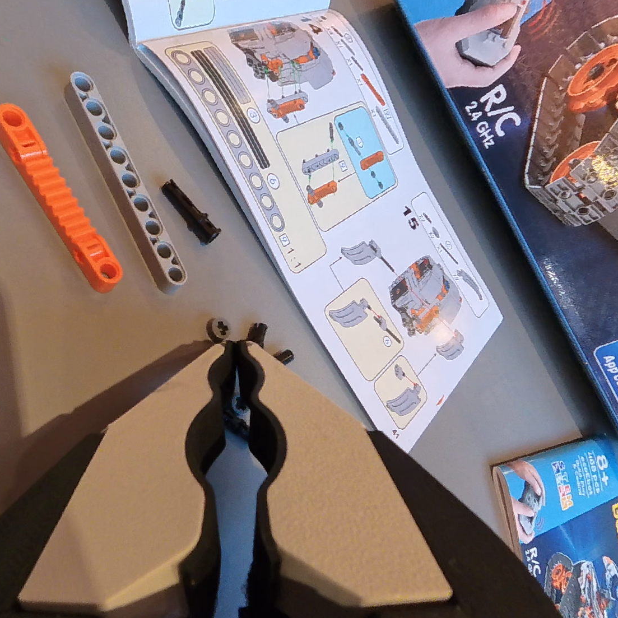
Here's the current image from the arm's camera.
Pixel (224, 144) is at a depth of 0.17 m.
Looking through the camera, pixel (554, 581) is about 0.22 m away.
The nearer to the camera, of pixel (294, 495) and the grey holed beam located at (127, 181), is pixel (294, 495).
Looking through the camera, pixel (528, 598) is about 0.06 m away.
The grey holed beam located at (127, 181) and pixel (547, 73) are 0.20 m apart.
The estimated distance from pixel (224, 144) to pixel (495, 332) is 0.18 m.
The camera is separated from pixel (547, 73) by 0.25 m.
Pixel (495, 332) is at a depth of 0.27 m.
